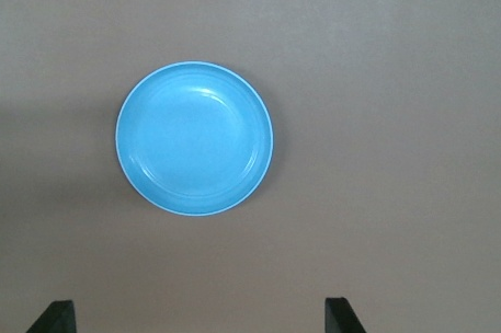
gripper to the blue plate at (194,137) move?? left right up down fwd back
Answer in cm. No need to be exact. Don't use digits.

three centimetres to the left / three centimetres up / thirty-nine centimetres forward

